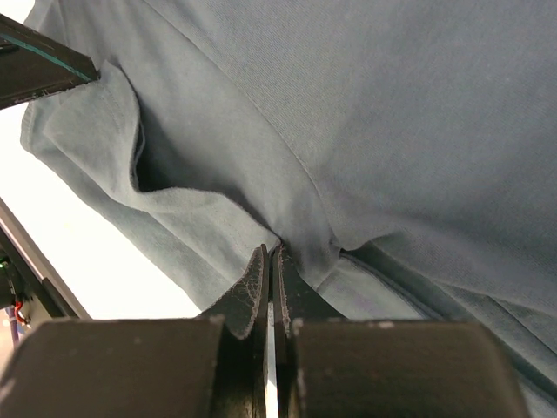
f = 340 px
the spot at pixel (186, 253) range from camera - 202 mm
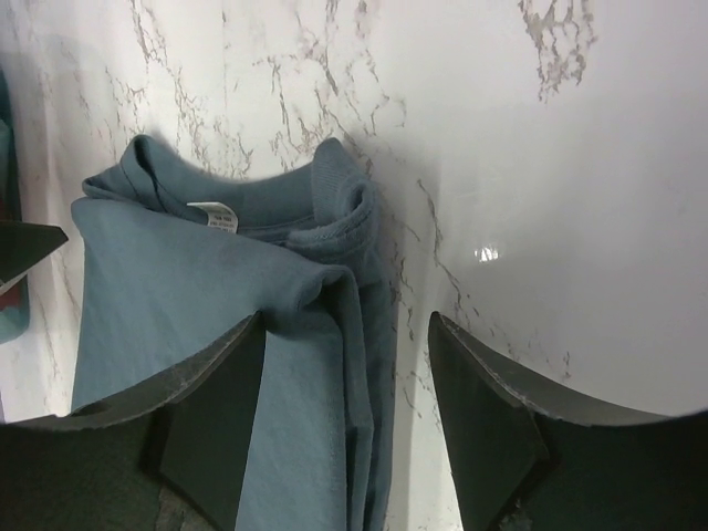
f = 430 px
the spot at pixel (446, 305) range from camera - 150 mm
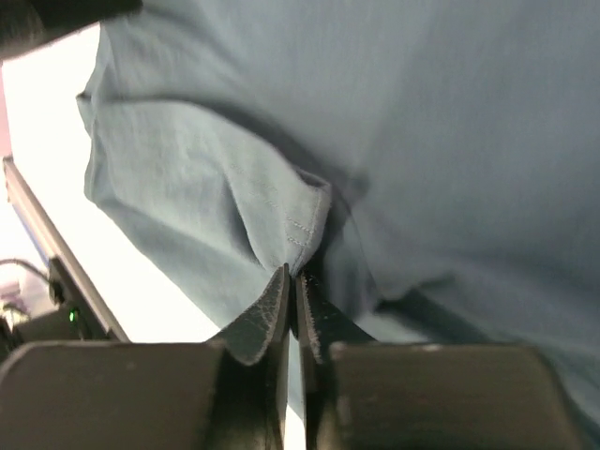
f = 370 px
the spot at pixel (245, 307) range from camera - 197 mm
